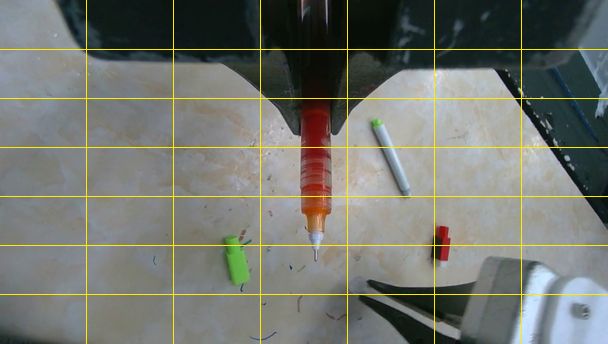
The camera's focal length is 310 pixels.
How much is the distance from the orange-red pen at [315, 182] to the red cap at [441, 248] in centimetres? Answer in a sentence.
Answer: Going straight from the orange-red pen at [315, 182] to the red cap at [441, 248] covers 26.2 cm.
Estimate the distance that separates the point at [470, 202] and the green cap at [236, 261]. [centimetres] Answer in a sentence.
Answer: Measured point to point, the point at [470, 202] and the green cap at [236, 261] are 25.9 cm apart.
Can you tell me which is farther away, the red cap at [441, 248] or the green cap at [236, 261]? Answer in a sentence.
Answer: Given the red cap at [441, 248] and the green cap at [236, 261], the farther one from the lens is the red cap.
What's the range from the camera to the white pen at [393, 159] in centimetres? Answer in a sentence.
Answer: Seen from the camera, the white pen at [393, 159] lies at a depth of 28.7 cm.
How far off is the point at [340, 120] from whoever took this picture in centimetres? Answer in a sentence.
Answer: The point at [340, 120] appears at a camera distance of 12.0 cm.
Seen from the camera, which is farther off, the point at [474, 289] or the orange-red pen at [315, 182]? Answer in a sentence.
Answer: Of the pair the point at [474, 289] and the orange-red pen at [315, 182], the one farther out is the point at [474, 289].
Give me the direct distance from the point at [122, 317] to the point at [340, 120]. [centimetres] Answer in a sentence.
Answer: The segment joining the point at [122, 317] and the point at [340, 120] has a length of 20.2 cm.
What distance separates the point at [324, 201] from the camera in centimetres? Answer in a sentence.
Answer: The point at [324, 201] has a depth from the camera of 9.2 cm.
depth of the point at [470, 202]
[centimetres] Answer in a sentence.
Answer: Measured from the camera, the point at [470, 202] is 33.7 cm away.
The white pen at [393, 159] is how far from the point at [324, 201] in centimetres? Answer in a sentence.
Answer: distance from the point at [324, 201] to the white pen at [393, 159] is roughly 21.1 cm
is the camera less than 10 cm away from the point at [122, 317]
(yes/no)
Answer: No.
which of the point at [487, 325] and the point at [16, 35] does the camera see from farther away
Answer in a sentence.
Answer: Comparing how far the point at [487, 325] and the point at [16, 35] are from the camera, the farther is the point at [16, 35].
